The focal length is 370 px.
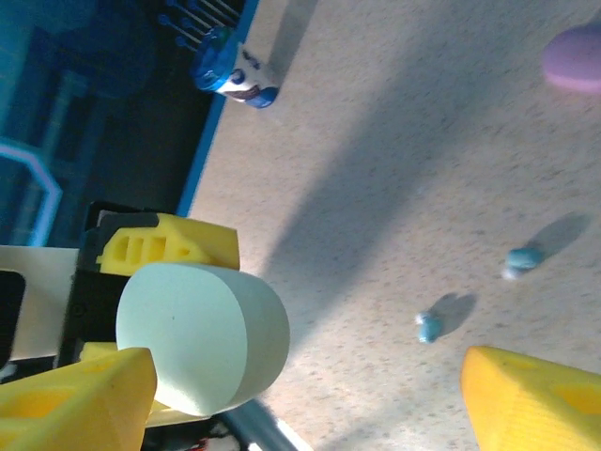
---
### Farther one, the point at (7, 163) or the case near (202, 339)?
The point at (7, 163)

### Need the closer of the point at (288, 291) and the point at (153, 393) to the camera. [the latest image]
The point at (153, 393)

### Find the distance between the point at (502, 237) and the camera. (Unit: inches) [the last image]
11.3 in

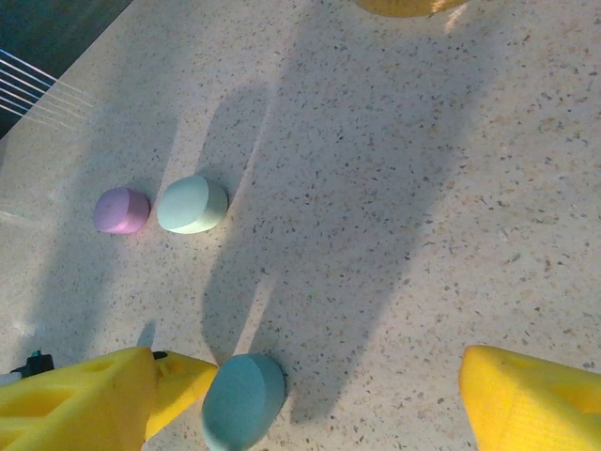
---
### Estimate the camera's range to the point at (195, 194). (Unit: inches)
10.7 in

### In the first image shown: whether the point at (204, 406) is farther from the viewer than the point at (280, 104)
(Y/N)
N

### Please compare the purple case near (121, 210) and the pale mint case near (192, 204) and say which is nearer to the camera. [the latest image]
The pale mint case

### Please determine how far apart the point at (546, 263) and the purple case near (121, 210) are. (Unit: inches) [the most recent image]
12.4 in

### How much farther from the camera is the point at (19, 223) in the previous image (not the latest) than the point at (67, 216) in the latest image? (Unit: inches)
6.0 in

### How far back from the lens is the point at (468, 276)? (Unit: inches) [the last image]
7.1 in

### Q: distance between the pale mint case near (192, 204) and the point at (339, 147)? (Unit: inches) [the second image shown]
4.5 in

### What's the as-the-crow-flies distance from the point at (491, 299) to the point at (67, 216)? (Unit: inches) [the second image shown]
18.0 in

